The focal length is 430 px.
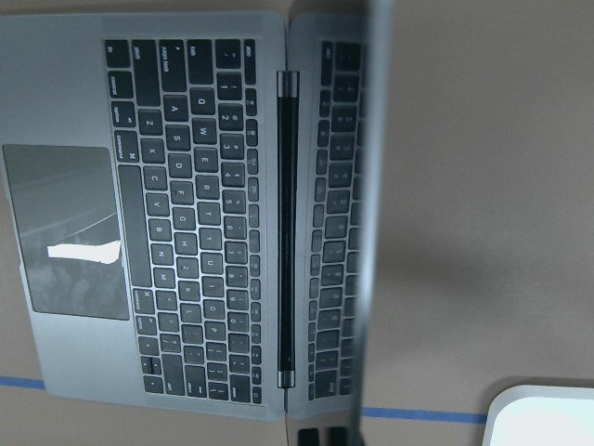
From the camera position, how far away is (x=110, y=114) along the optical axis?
29.2 cm

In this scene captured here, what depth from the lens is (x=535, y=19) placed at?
0.261 metres

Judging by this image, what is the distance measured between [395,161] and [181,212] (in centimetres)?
15.4

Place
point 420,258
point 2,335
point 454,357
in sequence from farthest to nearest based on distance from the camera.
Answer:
point 2,335
point 454,357
point 420,258

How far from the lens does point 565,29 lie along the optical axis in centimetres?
26.1

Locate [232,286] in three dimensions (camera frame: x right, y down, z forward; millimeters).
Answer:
(-49, 46, 324)

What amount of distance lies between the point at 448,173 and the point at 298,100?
0.112 m

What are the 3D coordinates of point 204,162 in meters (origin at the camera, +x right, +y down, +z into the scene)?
(-0.063, -0.043, 0.294)

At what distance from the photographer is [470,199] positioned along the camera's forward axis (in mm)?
297

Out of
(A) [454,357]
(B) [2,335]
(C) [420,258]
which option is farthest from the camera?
(B) [2,335]

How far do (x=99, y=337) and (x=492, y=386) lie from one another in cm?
31.9

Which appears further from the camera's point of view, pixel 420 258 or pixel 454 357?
pixel 454 357

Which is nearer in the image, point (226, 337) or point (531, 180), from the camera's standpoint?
point (531, 180)

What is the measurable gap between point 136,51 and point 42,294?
21.0 cm

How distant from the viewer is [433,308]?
0.326 m

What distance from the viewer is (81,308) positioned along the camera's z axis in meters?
0.348

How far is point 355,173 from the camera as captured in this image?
0.969 feet

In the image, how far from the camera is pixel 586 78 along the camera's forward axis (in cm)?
26.8

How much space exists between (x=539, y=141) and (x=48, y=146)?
0.336 m

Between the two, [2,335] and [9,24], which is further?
[2,335]

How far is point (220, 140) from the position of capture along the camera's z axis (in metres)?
0.289

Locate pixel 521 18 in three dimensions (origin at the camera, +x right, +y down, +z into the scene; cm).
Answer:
(13.7, -12.6, 26.2)

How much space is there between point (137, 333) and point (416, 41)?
29.7 cm
